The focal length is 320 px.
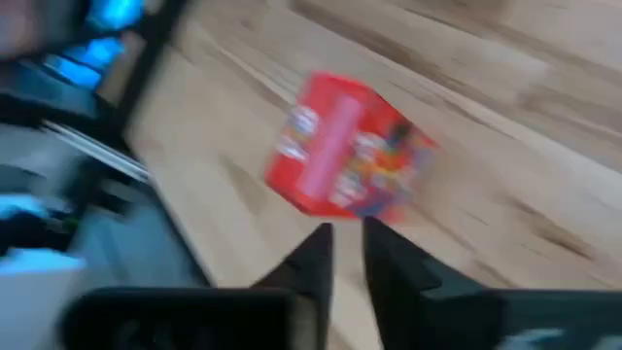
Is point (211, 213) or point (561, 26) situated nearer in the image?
point (561, 26)

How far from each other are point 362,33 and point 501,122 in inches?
6.22

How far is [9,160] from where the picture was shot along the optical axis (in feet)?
3.276

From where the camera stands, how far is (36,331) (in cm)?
252.9

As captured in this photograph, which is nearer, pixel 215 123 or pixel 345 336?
pixel 345 336

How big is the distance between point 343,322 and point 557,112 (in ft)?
0.761

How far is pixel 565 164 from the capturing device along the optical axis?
0.205 m

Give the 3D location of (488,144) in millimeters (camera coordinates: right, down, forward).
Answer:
(128, -23, 233)

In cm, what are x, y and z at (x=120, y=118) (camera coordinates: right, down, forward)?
(-34.9, -10.2, 55.5)

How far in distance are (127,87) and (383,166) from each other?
55.2 cm

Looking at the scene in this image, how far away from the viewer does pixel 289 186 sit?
170 millimetres

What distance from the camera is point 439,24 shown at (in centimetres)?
26.7

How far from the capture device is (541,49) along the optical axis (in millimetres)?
222

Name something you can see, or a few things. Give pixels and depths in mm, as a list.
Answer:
- box [351,159]: 170 mm

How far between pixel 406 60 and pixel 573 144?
142mm

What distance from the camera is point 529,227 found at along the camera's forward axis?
0.694 feet

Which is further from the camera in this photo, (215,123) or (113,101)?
(113,101)

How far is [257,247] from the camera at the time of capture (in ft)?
1.151
